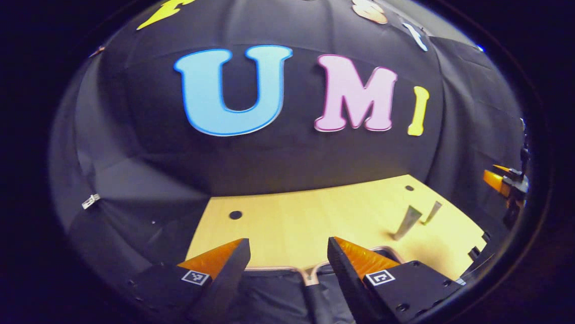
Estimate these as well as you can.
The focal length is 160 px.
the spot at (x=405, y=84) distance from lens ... 50 centimeters
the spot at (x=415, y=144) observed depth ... 68 centimeters
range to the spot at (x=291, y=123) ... 51 centimeters
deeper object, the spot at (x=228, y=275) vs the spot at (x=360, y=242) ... the spot at (x=360, y=242)
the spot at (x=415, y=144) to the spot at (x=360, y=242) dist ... 67 centimeters
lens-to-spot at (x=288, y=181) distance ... 64 centimeters
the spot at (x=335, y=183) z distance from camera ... 70 centimeters
